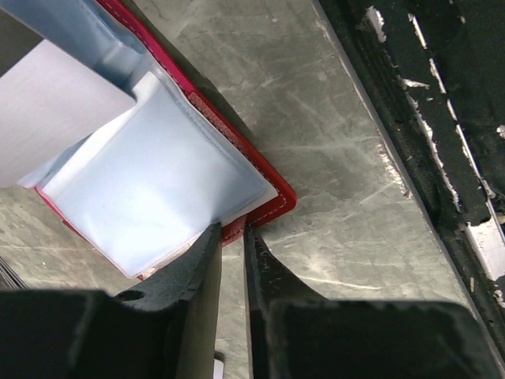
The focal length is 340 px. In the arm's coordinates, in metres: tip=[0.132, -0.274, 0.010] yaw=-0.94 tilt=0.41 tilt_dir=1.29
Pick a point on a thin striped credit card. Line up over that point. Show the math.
Thin striped credit card: pixel (26, 100)
Spot straight below the gripper: (235, 227)
Offset right in the image ~ -0.062 m
Offset up in the image ~ 0.060 m
Image right, in the arm's axes = (cos(yaw), sin(yaw)) = (cos(-0.94), sin(-0.94)) = (0.590, -0.808)
Image up, in the arm's axes = (-sin(yaw), cos(yaw)) = (0.808, 0.590)
Move = offset right * image right + offset up * image up = -0.062 * (0.590, -0.808) + 0.060 * (0.808, 0.590) = (0.012, 0.085) m
Target = tip + move = (0.132, -0.274) + (0.012, 0.085) = (0.144, -0.189) m
Distance to move = sqrt(0.012**2 + 0.085**2) = 0.086 m
Lined up to begin with (within 0.02 m)? 0.086 >= 0.02, so no
